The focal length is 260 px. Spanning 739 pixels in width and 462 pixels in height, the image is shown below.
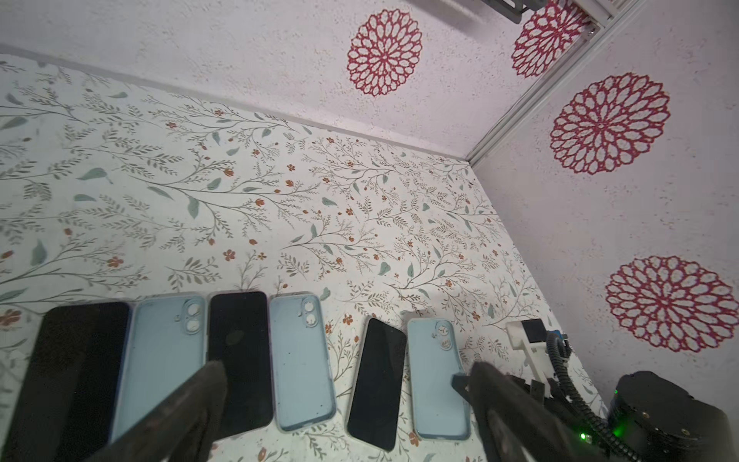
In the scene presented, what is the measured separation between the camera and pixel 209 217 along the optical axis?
1.293ft

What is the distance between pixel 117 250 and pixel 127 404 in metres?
0.168

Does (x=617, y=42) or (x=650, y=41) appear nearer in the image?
(x=650, y=41)

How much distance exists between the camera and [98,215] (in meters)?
0.334

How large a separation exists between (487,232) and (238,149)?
24.63 inches

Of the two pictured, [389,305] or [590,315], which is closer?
[389,305]

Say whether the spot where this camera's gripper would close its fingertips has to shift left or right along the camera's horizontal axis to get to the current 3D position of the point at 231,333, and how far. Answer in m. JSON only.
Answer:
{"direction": "left", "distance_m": 0.142}

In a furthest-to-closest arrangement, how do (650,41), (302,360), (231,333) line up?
(650,41) > (302,360) > (231,333)

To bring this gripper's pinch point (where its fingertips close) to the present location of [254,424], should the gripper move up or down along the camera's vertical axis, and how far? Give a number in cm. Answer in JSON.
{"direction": "down", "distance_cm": 15.1}

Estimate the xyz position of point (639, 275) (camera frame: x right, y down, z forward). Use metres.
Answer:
(0.617, 0.091, 0.544)

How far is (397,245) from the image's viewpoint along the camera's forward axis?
1.716 feet

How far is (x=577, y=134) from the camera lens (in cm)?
65.2

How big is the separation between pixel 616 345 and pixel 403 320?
0.528 metres

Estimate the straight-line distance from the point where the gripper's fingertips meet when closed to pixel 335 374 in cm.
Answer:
29.1

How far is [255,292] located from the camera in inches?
13.85

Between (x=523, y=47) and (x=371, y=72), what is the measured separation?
1.257ft

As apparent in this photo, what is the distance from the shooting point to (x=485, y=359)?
0.467 meters

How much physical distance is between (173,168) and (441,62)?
0.609 metres

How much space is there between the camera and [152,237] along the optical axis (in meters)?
0.347

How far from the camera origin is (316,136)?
599 mm

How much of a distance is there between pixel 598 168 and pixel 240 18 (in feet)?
2.724

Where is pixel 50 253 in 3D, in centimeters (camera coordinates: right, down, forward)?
(-33.8, 2.5, 29.4)

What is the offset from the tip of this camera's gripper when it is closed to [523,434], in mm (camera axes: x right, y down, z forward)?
(48, 0, -25)

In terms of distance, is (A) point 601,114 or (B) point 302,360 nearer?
(B) point 302,360

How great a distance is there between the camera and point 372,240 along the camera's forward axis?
0.502 metres

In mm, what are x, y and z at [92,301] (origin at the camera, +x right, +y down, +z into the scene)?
(-283, 75, 287)

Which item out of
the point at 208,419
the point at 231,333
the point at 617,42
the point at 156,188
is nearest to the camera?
the point at 208,419
